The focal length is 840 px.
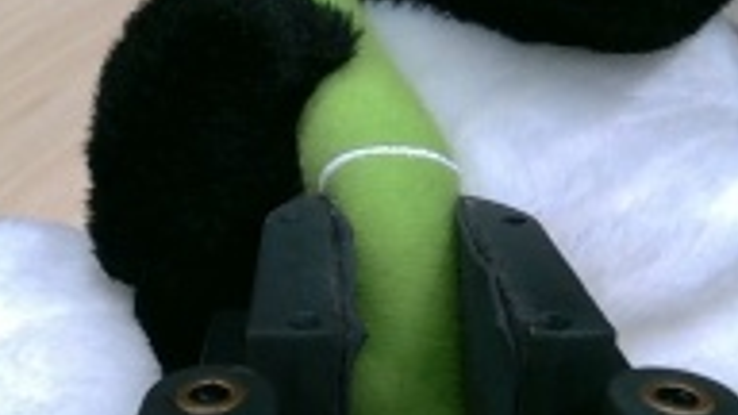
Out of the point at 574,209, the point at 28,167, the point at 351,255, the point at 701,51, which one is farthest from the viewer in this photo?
the point at 28,167

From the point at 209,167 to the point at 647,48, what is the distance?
3.17 inches

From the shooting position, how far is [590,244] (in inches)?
4.90

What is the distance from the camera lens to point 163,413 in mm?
68

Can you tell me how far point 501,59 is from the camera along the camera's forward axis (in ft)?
0.504

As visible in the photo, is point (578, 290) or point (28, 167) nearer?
point (578, 290)

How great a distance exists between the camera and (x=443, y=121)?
146 mm

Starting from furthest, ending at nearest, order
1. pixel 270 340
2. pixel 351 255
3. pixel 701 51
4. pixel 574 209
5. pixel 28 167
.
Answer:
pixel 28 167 → pixel 701 51 → pixel 574 209 → pixel 351 255 → pixel 270 340

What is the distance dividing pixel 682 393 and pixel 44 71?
44.9 cm

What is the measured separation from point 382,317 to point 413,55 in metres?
0.069

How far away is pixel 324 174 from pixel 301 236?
3.0 centimetres

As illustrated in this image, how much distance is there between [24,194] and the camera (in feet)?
1.346

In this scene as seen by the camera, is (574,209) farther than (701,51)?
No

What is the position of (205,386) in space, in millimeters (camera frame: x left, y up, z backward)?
(14, -16, -72)

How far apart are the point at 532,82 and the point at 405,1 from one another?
0.033m

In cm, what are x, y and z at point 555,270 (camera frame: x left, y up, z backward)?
(-2.0, -0.7, -9.0)

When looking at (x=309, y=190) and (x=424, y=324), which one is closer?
(x=424, y=324)

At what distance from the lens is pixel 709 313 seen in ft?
0.381

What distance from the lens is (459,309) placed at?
0.107 meters

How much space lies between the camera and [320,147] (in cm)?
12.8

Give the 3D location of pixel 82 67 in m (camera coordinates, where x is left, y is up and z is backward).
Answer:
(0.160, 0.078, -0.460)

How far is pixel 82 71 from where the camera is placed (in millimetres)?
458
